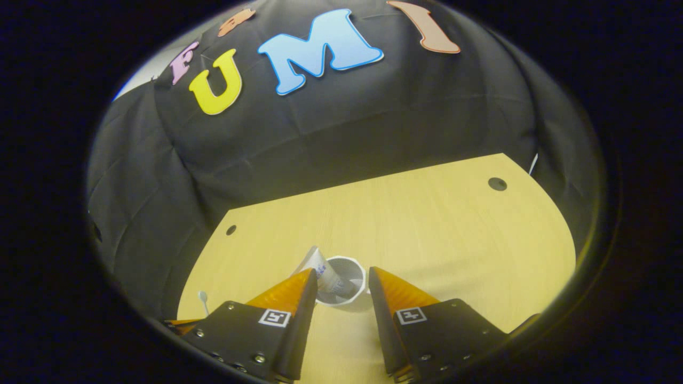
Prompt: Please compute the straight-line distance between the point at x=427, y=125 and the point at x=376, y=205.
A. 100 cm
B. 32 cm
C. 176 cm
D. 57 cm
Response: B

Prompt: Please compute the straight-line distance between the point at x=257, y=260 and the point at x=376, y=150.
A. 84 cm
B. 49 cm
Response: B

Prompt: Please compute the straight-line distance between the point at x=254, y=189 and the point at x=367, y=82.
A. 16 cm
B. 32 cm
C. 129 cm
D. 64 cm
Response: D

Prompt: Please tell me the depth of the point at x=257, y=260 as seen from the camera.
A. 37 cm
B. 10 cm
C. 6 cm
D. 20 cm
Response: A

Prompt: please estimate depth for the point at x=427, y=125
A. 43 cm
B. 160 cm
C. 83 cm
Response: A

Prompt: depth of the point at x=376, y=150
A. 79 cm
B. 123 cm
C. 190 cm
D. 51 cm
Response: D

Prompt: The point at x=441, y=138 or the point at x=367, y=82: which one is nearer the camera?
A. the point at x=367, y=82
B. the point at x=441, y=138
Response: A

